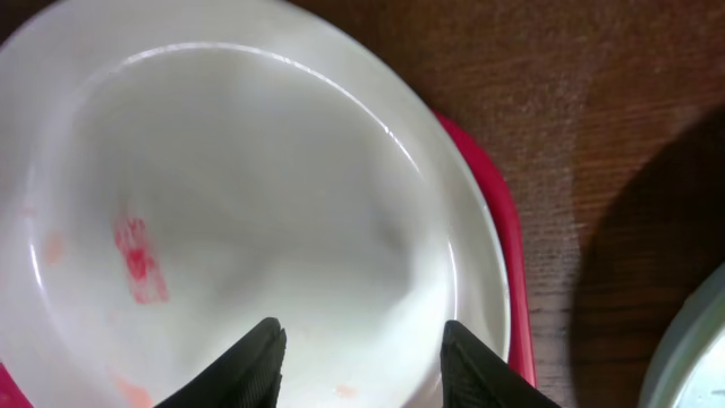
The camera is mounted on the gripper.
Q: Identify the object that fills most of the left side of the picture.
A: It is a white plate with some reddish marks on it.
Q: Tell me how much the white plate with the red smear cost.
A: The photo can't show what the plate cost, so I can't tell.
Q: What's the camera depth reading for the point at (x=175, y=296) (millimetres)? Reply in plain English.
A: I'd say 134 mm.
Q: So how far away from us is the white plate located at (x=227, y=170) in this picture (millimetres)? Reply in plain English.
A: It's 123 mm away.
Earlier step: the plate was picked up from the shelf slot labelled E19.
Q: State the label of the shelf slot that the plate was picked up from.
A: E19
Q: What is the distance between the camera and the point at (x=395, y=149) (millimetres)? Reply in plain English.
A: 111 mm or so.
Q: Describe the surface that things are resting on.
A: It is a dark brown surface with a wood-grain look.
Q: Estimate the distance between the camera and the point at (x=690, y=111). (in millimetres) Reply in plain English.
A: Around 107 mm.
